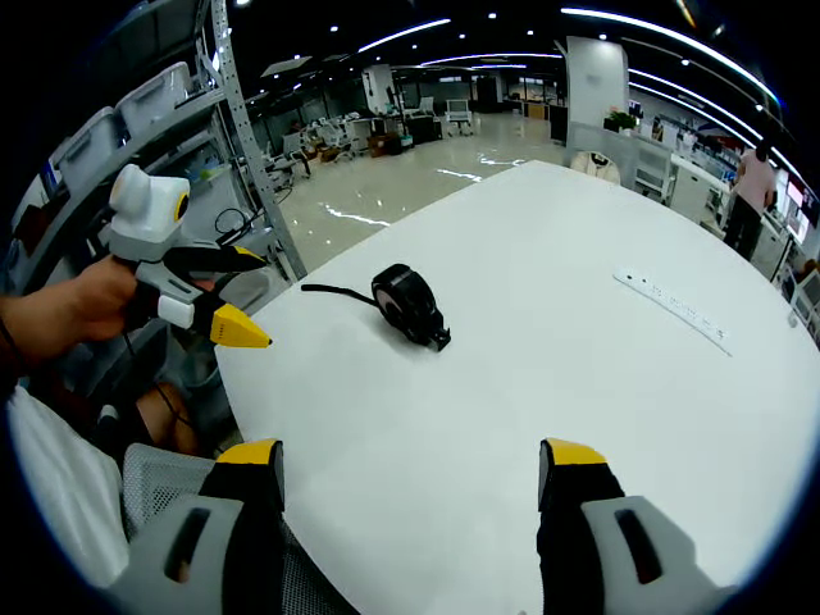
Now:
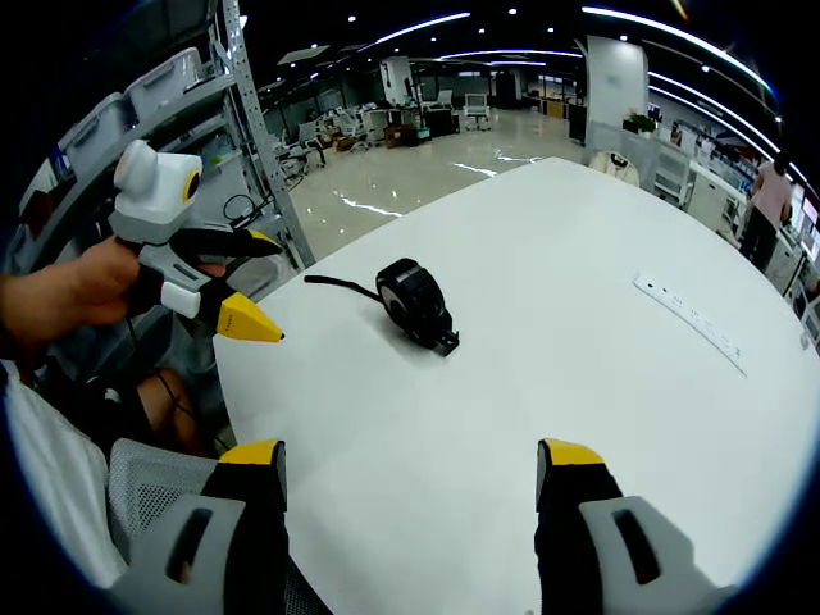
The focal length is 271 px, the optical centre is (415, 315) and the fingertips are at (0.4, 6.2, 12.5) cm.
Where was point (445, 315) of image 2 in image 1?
[436, 313]
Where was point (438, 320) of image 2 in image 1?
[431, 318]
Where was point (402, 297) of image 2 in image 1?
[397, 299]
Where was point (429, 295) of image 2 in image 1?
[421, 294]
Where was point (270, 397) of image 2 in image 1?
[268, 401]
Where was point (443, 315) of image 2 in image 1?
[435, 313]
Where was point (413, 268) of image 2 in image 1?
[405, 272]
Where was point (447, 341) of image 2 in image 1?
[440, 337]
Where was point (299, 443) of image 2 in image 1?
[298, 445]
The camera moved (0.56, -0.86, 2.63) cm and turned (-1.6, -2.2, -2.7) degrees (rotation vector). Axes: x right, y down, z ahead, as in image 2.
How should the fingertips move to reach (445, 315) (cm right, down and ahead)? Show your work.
In image 1: (436, 313)
Lens distortion: small
Without the rotation = (436, 313) rotated by (1.6, 2.2, 2.7) degrees = (447, 307)
Disparity in y = 307 - 315 = -8 px, too small to triangulate
Depth by eye ≈ 29.5 cm
Right of the camera = (x - centre x) × depth / focal length = (445 - 415) × 29.5 / 271 = 3.3 cm
Down from the camera = (y - centre y) × depth / focal length = (315 - 315) × 29.5 / 271 = 0.0 cm
From the fingertips = (right, down, depth) - fingertips = (3.3, 0.0, 29.5) - (0.4, 6.2, 12.5) = (2.9, -6.2, 17.0) cm
If I closed now, would that point be between the fingertips? no
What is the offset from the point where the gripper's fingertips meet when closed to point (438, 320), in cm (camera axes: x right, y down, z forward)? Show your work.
In image 1: (431, 318)
Lens distortion: small
Without the rotation = (431, 318) rotated by (1.6, 2.2, 2.7) degrees = (441, 311)
Disparity in y = 311 - 320 = -9 px, too small to triangulate
Depth by eye ≈ 29.1 cm
Right of the camera = (x - centre x) × depth / focal length = (438 - 415) × 29.1 / 271 = 2.5 cm
Down from the camera = (y - centre y) × depth / focal length = (320 - 315) × 29.1 / 271 = 0.5 cm
From the fingertips = (right, down, depth) - fingertips = (2.5, 0.5, 29.1) - (0.4, 6.2, 12.5) = (2.1, -5.7, 16.6) cm
If I closed now, would that point be between the fingertips? no
